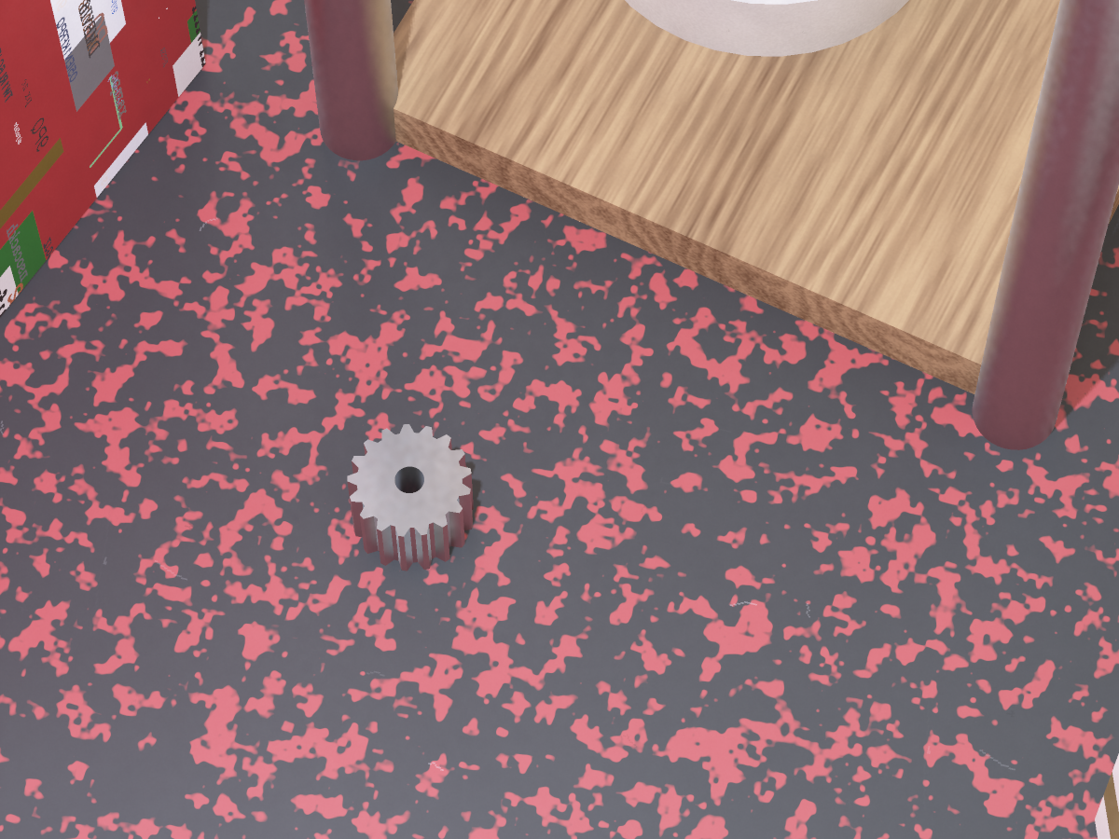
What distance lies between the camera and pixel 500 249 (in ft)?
3.001

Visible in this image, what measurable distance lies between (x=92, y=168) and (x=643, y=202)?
0.136m

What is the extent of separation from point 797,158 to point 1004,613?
0.125 m

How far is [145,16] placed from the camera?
89.0 cm

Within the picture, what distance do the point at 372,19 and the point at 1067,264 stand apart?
0.587ft

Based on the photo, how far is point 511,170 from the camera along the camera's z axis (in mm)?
912

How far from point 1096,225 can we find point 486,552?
17.4cm

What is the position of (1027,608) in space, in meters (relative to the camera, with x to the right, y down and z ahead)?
(0.110, 0.045, 0.871)

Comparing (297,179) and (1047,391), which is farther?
(297,179)

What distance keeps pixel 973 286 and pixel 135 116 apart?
21.1 cm

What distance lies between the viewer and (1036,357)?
846 millimetres

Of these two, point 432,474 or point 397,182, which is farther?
point 397,182

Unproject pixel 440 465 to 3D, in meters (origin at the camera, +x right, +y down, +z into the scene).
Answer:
(-0.028, 0.011, 0.867)

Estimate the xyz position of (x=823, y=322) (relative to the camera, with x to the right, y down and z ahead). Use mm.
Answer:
(65, -24, 902)

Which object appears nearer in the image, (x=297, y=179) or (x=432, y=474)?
(x=432, y=474)

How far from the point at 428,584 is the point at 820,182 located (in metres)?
0.139

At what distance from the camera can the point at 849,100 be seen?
91.5cm

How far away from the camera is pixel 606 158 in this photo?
908 millimetres

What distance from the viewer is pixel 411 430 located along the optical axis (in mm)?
871

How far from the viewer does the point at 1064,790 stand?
85.1cm

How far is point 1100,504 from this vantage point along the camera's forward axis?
88.3 cm
